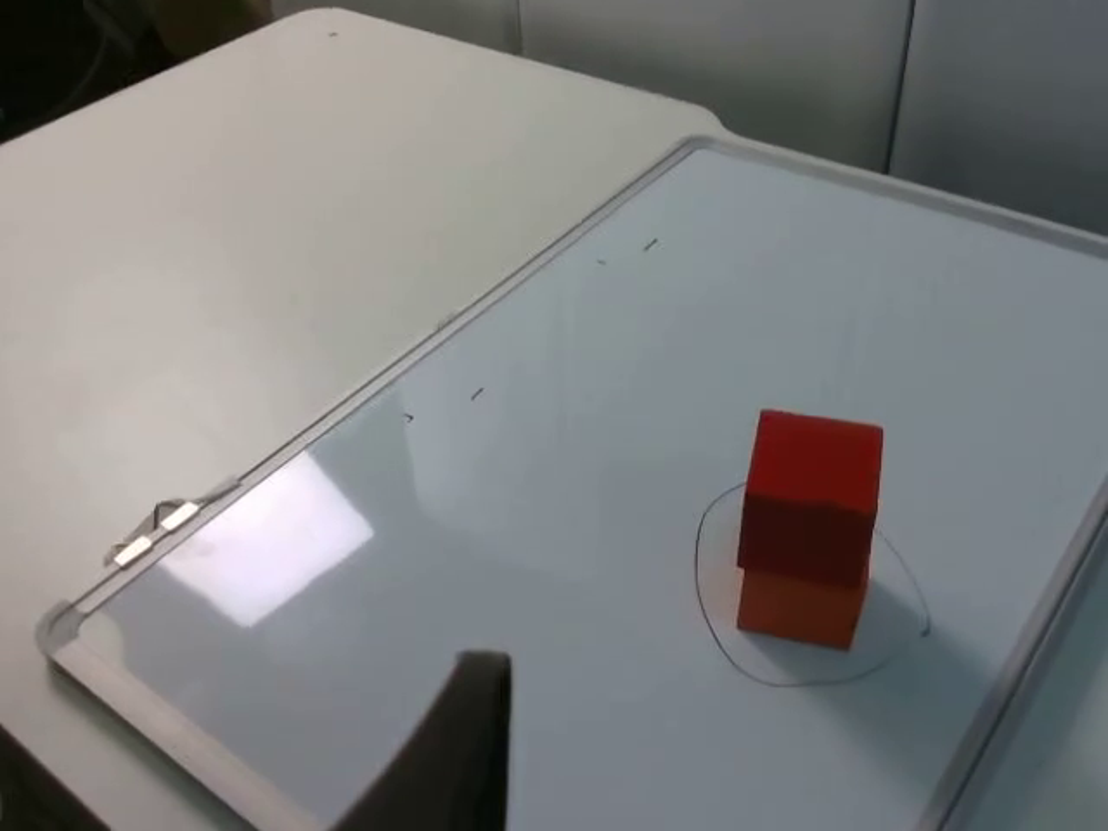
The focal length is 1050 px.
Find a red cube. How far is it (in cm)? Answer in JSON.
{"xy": [809, 501], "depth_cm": 40.2}
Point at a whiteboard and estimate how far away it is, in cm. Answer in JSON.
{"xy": [509, 497], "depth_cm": 54.9}
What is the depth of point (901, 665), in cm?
46.0
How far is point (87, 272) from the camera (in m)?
0.747
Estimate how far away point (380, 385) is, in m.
0.628
